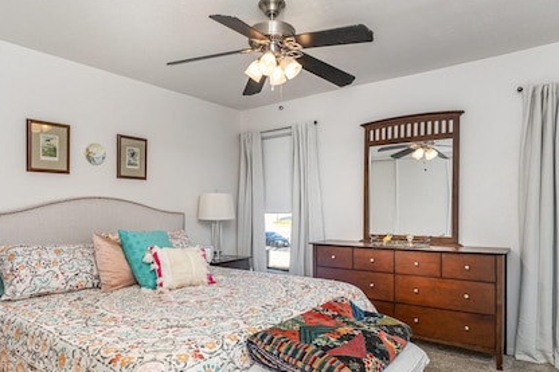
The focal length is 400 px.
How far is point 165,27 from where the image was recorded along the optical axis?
2896 mm

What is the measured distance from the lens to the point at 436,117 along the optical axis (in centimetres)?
394

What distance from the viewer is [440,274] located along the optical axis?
337 centimetres

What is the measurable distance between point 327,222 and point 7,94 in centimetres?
326

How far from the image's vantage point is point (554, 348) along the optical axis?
3.22 meters

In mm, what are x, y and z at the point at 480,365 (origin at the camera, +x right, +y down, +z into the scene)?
(1585, 1434, 3167)

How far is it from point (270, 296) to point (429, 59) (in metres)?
2.55

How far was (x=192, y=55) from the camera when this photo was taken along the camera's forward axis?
3.41 meters

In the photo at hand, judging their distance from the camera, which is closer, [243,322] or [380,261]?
[243,322]

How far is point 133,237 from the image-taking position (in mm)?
2976

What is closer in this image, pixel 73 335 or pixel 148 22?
pixel 73 335

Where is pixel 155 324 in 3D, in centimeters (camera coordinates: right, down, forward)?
(-62, 69, 194)

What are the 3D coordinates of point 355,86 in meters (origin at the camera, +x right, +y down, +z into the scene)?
(0.81, -1.06, 4.47)

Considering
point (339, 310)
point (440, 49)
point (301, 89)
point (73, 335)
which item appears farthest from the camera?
point (301, 89)

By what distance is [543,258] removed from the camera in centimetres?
328

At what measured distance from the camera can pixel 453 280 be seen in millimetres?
3316

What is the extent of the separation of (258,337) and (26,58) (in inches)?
115

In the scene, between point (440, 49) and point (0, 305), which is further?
point (440, 49)

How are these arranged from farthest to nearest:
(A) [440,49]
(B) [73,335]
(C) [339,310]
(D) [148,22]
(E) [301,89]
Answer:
(E) [301,89] > (A) [440,49] > (D) [148,22] > (C) [339,310] > (B) [73,335]

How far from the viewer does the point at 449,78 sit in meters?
3.93

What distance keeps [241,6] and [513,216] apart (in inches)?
111

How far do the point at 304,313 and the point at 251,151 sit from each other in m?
3.15

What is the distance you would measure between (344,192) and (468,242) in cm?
134
